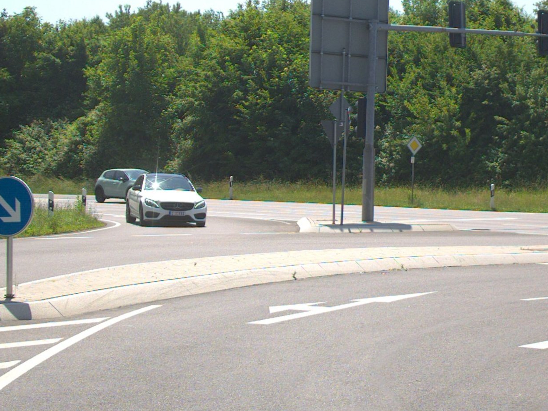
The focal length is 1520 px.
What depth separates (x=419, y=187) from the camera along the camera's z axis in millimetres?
62808

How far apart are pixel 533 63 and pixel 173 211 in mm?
38714

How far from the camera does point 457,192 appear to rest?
2551 inches

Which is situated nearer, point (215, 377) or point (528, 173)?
point (215, 377)

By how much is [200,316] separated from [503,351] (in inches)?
153

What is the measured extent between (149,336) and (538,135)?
61543 millimetres

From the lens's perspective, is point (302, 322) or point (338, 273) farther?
point (338, 273)

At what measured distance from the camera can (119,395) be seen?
9.82 metres

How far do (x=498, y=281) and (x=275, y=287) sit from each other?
11.8ft

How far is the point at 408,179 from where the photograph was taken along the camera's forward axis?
7627 centimetres

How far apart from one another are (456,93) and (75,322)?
2509 inches

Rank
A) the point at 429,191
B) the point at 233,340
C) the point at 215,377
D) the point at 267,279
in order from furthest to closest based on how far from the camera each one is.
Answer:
1. the point at 429,191
2. the point at 267,279
3. the point at 233,340
4. the point at 215,377

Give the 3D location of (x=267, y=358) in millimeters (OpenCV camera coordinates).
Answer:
(-50, 1178, 11829)

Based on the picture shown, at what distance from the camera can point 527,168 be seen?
7333 cm

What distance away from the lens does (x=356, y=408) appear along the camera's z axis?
920cm

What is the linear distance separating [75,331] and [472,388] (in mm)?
4563

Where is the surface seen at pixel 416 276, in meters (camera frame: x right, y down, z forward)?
(2.02, 1.00, 21.58)

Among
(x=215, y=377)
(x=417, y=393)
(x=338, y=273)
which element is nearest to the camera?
(x=417, y=393)

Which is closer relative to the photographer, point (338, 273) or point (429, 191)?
point (338, 273)

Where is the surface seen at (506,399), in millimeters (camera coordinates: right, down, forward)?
(1500, 1241, 9777)

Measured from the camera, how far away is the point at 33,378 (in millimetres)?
10378

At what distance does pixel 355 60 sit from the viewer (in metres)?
41.5

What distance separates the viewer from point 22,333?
1341cm
